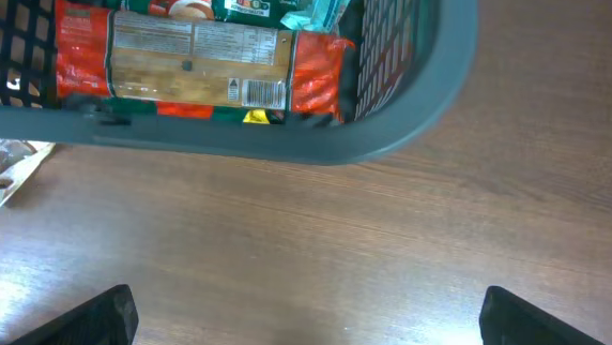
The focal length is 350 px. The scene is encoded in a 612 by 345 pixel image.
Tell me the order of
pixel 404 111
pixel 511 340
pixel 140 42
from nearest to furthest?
1. pixel 511 340
2. pixel 404 111
3. pixel 140 42

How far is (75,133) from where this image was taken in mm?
172

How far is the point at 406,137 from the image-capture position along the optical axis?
0.155 m

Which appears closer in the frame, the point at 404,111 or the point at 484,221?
the point at 404,111

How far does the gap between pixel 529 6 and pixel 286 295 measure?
0.474m

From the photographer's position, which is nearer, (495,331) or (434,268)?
(495,331)

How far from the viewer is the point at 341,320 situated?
1.365 feet

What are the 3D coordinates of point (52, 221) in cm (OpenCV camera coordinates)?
(-33.2, 6.4, 45.4)

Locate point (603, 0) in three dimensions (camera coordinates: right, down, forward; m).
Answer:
(0.375, -0.216, 0.431)

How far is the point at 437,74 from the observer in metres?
0.156

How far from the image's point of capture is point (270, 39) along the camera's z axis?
1.144ft

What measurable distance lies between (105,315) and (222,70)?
302mm

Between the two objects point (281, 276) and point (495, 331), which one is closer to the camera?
point (495, 331)

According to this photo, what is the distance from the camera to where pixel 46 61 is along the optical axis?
15.34 inches

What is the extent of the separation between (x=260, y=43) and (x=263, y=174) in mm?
160

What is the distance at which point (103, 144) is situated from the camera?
0.554 feet

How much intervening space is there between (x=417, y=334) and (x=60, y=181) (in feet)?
1.625

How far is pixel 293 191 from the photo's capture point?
43.5cm

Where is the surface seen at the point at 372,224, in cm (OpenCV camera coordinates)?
(8.2, 6.3, 42.4)

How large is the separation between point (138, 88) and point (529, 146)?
450 mm

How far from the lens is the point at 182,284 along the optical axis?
0.434 metres

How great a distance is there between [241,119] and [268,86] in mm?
48

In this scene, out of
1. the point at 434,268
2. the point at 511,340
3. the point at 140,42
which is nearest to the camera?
the point at 511,340
